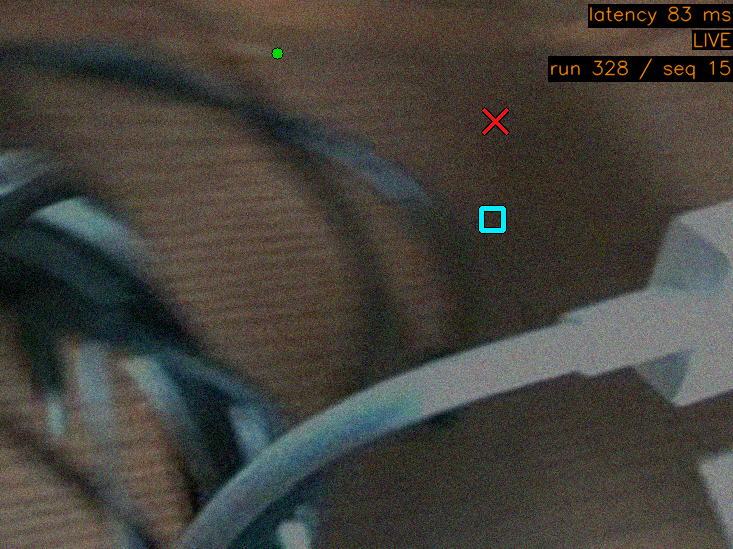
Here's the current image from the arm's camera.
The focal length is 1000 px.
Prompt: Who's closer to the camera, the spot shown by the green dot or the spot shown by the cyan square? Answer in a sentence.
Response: Pretty sure it's the spot shown by the green dot.

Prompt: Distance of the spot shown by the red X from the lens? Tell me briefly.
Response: Close to 34.1 centimetres.

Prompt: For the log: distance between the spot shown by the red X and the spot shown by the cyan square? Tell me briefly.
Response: Best guess: 3.3 centimetres.

